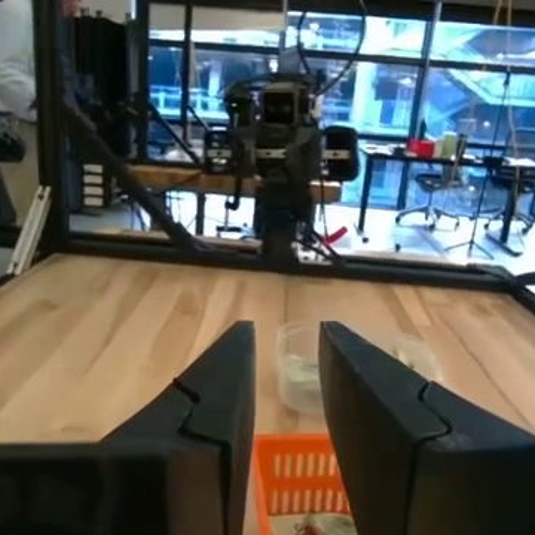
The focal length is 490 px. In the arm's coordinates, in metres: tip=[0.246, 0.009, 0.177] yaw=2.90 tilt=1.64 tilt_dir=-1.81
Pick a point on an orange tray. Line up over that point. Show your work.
Orange tray: at (299, 485)
Spot straight below the gripper: below the picture
Error right in the picture: about 0.025 m
Error up in the picture: about 0.149 m
Picture right, in the arm's axes = (cos(yaw), sin(yaw)) = (cos(2.90), sin(2.90)) = (-0.971, 0.239)
Picture up, in the arm's axes = (-sin(yaw), cos(yaw)) = (-0.239, -0.971)
Move = error right * picture right + error up * picture up = 0.025 * (-0.971, 0.239) + 0.149 * (-0.239, -0.971) = (-0.060, -0.139) m
Target = tip + move = (0.246, 0.009) + (-0.060, -0.139) = (0.186, -0.130) m
Length of the move = sqrt((-0.060)^2 + (-0.139)^2) = 0.151 m
Lined up before moving (within 0.02 m)? 0.151 >= 0.02, so no
